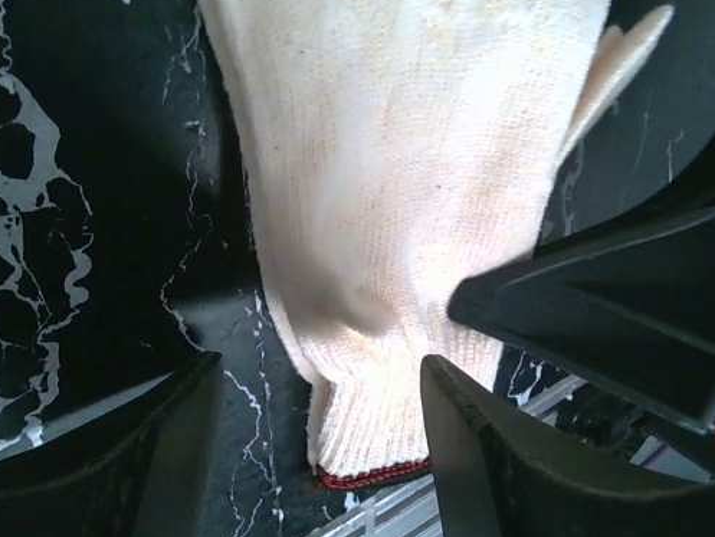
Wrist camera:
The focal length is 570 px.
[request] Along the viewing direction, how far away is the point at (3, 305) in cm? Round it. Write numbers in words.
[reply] Eleven centimetres.
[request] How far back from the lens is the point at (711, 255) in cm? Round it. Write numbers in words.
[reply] Seventeen centimetres.
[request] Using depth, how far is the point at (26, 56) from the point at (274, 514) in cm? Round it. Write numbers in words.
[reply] Seventeen centimetres.
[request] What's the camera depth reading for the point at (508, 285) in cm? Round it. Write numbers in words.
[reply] Eighteen centimetres.
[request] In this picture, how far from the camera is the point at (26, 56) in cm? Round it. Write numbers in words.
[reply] Ten centimetres.
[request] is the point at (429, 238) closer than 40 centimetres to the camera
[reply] Yes.
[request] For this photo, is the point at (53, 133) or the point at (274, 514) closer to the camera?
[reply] The point at (53, 133).
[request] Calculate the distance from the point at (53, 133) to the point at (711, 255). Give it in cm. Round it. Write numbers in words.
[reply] Eighteen centimetres.
